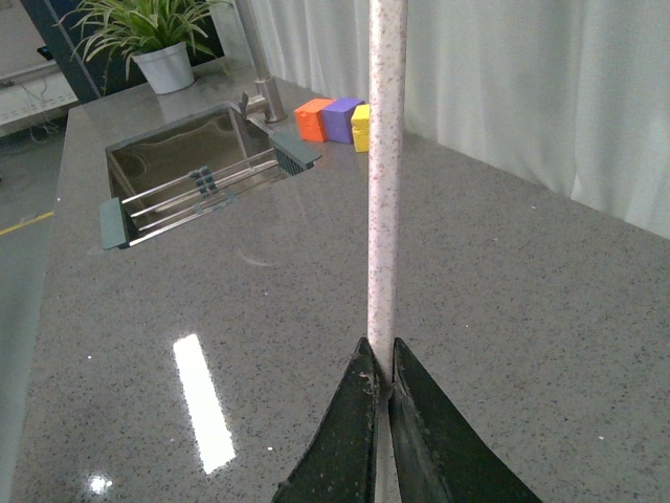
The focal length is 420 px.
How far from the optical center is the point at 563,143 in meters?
0.498

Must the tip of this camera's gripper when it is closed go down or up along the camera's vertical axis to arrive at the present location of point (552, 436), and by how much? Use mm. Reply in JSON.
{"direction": "down", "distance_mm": 105}

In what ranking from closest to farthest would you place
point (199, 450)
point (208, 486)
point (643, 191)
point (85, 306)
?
point (208, 486)
point (199, 450)
point (643, 191)
point (85, 306)

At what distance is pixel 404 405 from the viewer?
0.250ft

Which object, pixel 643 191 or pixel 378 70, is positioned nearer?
pixel 378 70

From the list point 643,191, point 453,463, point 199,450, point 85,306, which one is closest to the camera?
point 453,463

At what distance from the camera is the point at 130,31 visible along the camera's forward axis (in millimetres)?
1236

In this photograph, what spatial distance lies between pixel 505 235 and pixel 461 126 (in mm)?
227

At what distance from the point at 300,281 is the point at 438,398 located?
415 millimetres

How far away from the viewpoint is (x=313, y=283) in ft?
1.575

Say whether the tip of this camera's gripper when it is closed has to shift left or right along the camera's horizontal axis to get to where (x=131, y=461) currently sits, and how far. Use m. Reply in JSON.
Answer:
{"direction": "left", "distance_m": 0.180}

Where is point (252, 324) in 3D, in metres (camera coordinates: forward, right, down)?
(0.448, -0.089, 0.073)

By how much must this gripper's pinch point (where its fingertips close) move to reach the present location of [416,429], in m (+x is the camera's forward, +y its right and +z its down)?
(-0.031, 0.006, 0.007)

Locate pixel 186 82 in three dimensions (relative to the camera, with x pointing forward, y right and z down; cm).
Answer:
(134.1, -48.1, -56.4)

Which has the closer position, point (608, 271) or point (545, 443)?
point (545, 443)

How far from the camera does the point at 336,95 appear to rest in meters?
0.937

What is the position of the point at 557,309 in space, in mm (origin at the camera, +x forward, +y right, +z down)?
(380, 204, 49)

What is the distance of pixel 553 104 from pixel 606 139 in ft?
0.245

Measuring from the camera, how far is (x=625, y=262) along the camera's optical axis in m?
0.407

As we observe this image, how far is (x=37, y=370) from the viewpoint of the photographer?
0.462m

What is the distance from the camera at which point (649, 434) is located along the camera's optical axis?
0.921 ft

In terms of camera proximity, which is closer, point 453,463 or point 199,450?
point 453,463

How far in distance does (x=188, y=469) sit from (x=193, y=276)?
10.41 inches

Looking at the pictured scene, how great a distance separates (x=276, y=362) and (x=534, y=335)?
0.236 metres

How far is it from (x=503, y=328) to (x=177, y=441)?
30.3 centimetres

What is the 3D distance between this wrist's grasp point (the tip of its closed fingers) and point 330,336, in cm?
31.6

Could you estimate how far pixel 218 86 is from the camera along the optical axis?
49.52 inches
